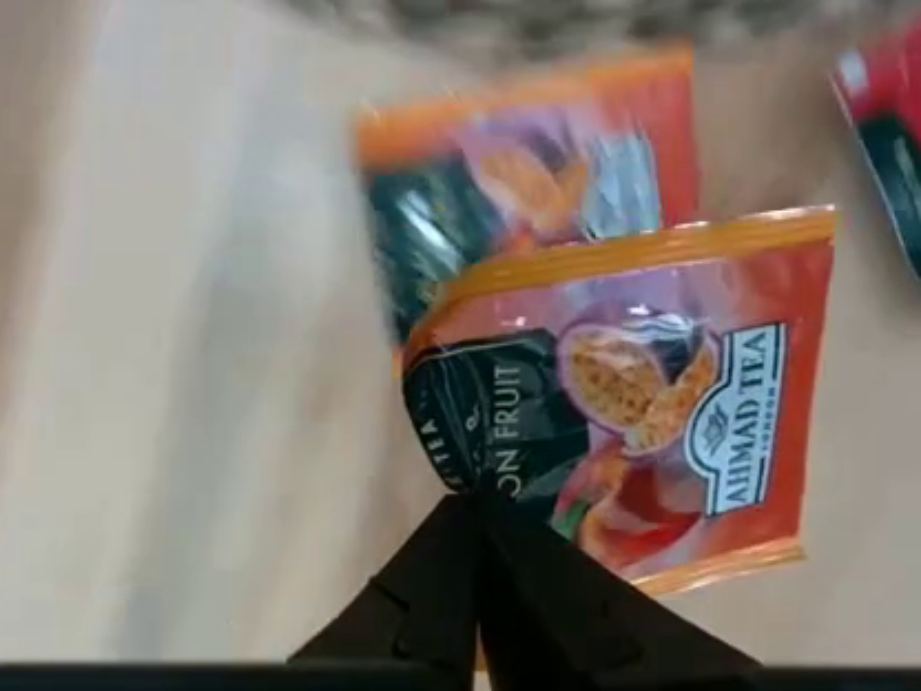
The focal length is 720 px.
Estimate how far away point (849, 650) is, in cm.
18.2
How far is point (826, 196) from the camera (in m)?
0.160
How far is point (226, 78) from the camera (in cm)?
16.6
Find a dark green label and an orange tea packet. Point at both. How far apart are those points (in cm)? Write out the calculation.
Dark green label: at (501, 426), depth ≈ 10.3 cm
Orange tea packet: at (614, 355), depth ≈ 10.5 cm
Difference in the image plane ≈ 2.0 cm
Depth difference = 10.5 − 10.3 = 0.2 cm
Total distance = √(difference in the image plane² + depth difference²) = √(2.0² + 0.2²) = 2.0 cm
